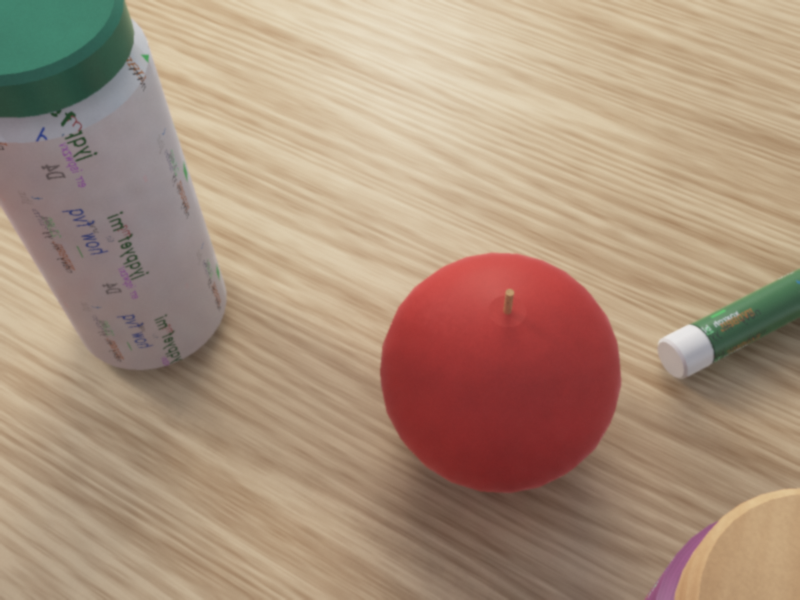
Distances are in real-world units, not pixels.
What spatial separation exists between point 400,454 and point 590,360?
8.9cm

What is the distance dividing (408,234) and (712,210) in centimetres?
13.3

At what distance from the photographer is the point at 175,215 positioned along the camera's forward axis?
298mm

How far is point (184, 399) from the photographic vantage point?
0.347 metres

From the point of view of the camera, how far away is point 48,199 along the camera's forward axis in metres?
0.264

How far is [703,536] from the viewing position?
0.197 m

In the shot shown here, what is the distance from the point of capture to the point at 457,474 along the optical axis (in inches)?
11.33

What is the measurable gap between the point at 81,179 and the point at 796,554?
0.206 meters

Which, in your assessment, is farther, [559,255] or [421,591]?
[559,255]

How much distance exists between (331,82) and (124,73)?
0.653 ft

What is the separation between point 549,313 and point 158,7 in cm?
30.9

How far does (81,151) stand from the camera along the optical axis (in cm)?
25.2

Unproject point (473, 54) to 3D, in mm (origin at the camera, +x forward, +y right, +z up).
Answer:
(452, 37, 123)

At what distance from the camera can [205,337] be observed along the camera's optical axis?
1.154ft

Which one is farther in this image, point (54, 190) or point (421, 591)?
point (421, 591)

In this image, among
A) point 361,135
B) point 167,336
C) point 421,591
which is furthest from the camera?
point 361,135

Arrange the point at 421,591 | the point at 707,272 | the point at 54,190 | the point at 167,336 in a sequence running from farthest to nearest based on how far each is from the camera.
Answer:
the point at 707,272, the point at 167,336, the point at 421,591, the point at 54,190

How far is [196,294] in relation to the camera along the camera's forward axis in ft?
1.087

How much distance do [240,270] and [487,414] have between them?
0.152 meters

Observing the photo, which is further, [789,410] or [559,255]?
[559,255]

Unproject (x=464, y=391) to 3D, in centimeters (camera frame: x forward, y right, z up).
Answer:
(27.1, 1.9, -2.7)

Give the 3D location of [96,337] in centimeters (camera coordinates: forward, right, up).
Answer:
(33.2, -11.1, -1.4)

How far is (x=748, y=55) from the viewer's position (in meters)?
0.447
